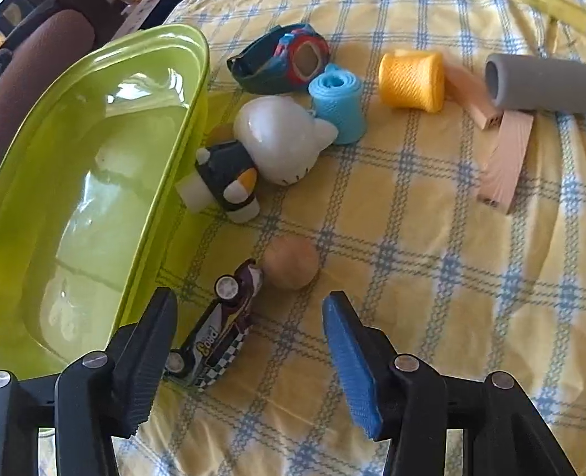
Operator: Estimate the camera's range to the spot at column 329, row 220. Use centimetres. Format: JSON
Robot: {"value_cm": 15.9}
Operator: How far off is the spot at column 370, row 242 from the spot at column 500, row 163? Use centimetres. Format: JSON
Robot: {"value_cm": 7.1}
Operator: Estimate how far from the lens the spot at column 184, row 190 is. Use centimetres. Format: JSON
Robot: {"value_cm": 15.0}
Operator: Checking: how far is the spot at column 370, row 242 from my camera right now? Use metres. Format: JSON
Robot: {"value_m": 0.148}
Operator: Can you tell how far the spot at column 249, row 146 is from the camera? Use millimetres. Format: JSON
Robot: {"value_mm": 150}
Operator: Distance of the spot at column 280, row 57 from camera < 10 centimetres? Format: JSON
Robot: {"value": false}
